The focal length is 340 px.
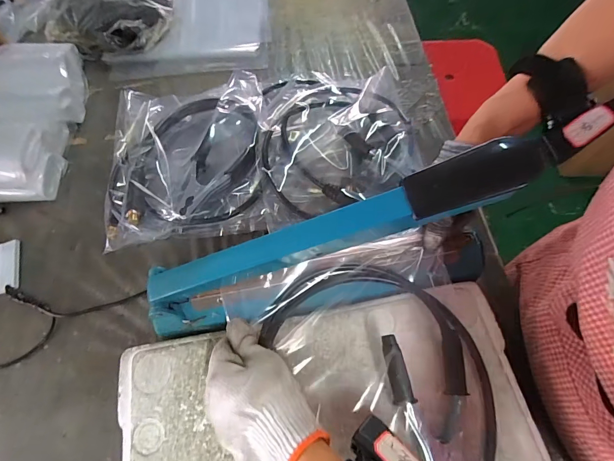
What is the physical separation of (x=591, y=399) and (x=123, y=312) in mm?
503

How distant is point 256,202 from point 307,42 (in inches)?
15.02

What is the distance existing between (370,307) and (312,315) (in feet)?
0.214

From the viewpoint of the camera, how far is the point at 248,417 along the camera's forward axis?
272 millimetres

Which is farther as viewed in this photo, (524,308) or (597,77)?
(524,308)

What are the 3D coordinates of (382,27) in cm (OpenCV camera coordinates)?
(15.0, -40.5, 69.9)

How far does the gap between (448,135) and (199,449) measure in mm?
579

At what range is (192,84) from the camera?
63.2 cm

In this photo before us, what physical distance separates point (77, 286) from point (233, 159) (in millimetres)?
276

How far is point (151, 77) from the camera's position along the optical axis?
0.628 metres

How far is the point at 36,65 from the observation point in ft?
1.714

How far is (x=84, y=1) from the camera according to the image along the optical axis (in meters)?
0.618

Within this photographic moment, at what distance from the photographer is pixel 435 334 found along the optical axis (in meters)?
0.370

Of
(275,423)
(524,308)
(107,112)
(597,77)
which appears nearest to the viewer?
(275,423)

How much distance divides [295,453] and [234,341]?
0.115 meters

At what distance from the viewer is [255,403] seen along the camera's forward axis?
10.76 inches

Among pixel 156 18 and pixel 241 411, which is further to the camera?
pixel 156 18

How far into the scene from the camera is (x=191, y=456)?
325 millimetres

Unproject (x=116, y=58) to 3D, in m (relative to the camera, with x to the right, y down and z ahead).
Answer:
(-0.364, -0.328, 0.639)

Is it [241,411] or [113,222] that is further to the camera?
[113,222]

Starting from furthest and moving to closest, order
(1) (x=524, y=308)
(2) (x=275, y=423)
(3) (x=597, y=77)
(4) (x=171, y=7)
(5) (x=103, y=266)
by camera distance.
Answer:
1. (4) (x=171, y=7)
2. (5) (x=103, y=266)
3. (1) (x=524, y=308)
4. (3) (x=597, y=77)
5. (2) (x=275, y=423)

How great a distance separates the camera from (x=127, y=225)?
0.460 m

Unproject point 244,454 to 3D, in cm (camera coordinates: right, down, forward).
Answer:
(-5.2, 18.3, 28.0)
